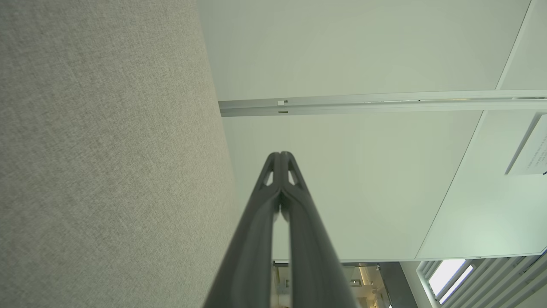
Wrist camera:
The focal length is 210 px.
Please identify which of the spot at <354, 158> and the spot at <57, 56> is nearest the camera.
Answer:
spot at <57, 56>
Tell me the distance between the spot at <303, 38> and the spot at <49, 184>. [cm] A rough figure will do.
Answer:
69
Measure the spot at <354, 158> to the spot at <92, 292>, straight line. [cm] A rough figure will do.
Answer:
86
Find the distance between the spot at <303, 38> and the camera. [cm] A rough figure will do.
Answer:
64
